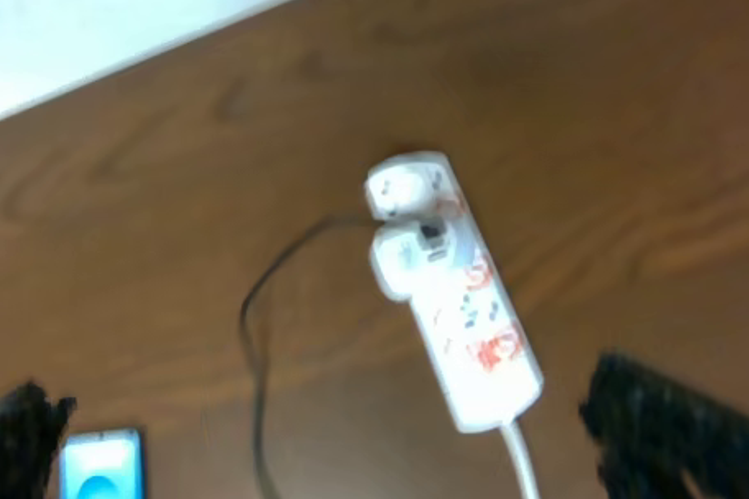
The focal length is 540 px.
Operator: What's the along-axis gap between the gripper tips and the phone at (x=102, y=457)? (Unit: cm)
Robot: 24.8
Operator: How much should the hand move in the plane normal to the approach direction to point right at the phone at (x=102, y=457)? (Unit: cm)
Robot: left: 16.8 / down: 29.7
